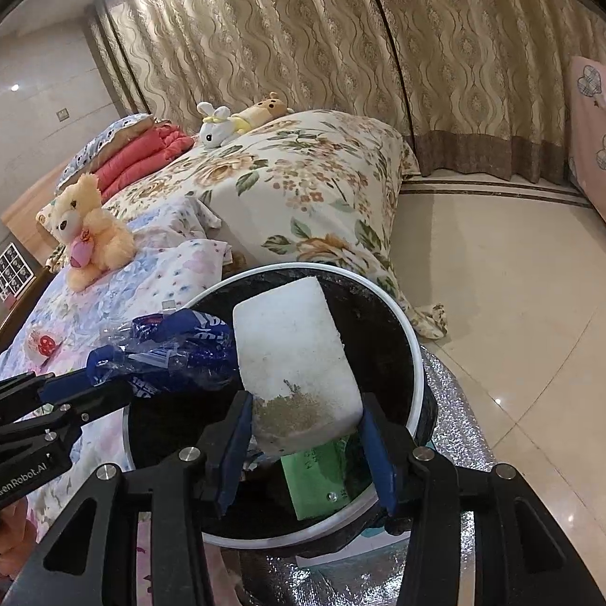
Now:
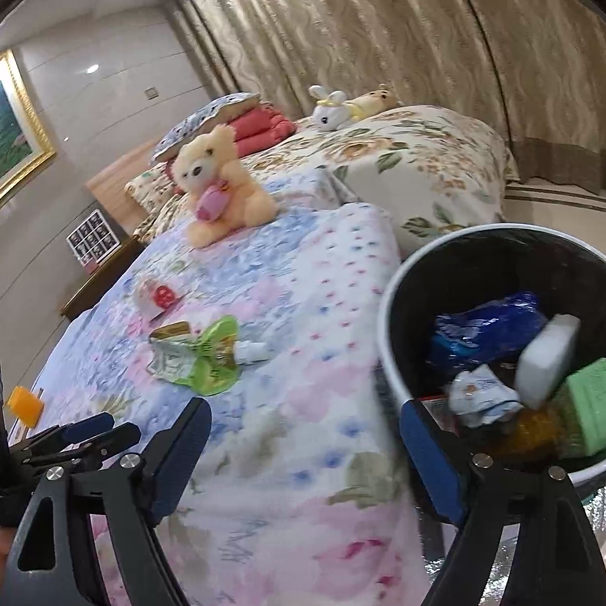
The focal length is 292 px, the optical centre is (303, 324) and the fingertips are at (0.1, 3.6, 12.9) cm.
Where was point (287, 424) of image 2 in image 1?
[97, 457]
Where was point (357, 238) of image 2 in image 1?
[174, 283]
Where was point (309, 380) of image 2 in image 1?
[112, 424]
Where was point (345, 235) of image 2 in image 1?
[168, 280]
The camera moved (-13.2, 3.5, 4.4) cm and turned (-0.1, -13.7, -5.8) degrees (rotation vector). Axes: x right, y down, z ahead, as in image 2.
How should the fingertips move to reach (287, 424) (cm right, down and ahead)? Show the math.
Same point in image 1: (97, 457)
Lens distortion: too large to triangulate
Depth: about 18.7 cm
Right of the camera: about -1.0 cm
Down from the camera: about 6.7 cm
Offset = (right, down, depth) - fingertips = (-1.0, 6.7, 18.7) - (0.1, 3.6, 12.9) = (-1.1, 3.1, 5.8) cm
Would closing now pinch that exact spot? no
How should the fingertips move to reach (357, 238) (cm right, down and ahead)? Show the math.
Same point in image 1: (174, 283)
Lens distortion: too large to triangulate
Depth: about 31.9 cm
Right of the camera: about 6.3 cm
Down from the camera: about -9.8 cm
Offset = (right, down, depth) - fingertips = (6.3, -9.8, 31.9) - (0.1, 3.6, 12.9) = (6.2, -13.4, 19.0) cm
Would closing now pinch that exact spot? no
